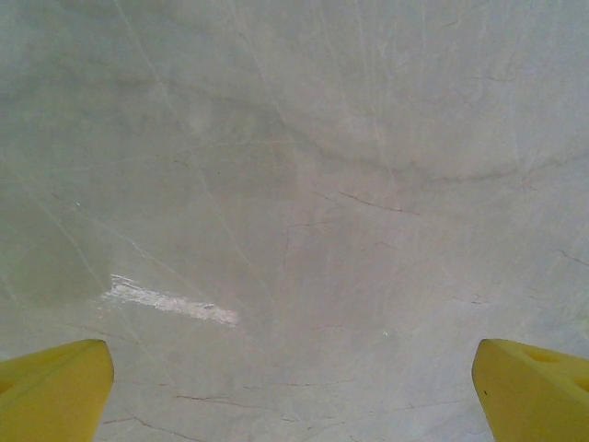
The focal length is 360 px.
> Which has more distance from the camera: pixel (184, 175) or pixel (412, 108)? Answer in a sentence.
Pixel (412, 108) is further.
> depth of pixel (258, 220)
Tell me briefly.
Roughly 11.4 centimetres from the viewpoint.
> Am I right that pixel (508, 214) is closer to the camera than pixel (210, 261), or not?
no
> Give the depth of pixel (197, 55) relative to the camera. Answer in a sentence.
Pixel (197, 55) sits about 8.6 centimetres away.
> What's the distance to pixel (270, 160) from the camera position? Tell me briefly.
About 10.7 centimetres.
> What's the straight distance from pixel (508, 214) over to pixel (197, 55)? Tell me briefly.
Looks like 15.4 centimetres.
